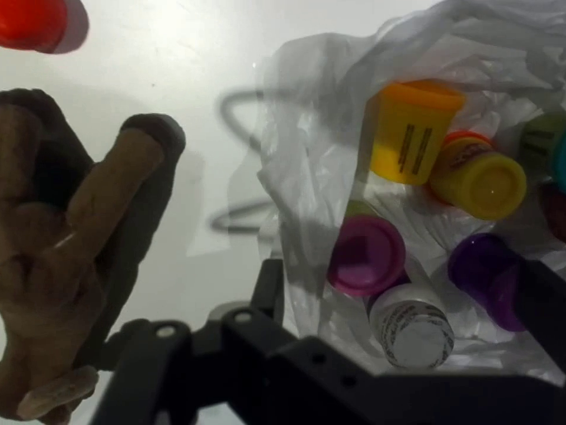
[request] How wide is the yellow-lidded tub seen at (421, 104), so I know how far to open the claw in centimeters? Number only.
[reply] 4.0
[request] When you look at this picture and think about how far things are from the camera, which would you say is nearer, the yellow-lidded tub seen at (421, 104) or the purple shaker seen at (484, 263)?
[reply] yellow-lidded tub
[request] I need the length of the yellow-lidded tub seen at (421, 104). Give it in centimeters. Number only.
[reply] 6.0
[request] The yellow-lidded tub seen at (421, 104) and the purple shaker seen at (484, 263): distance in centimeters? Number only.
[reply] 12.0
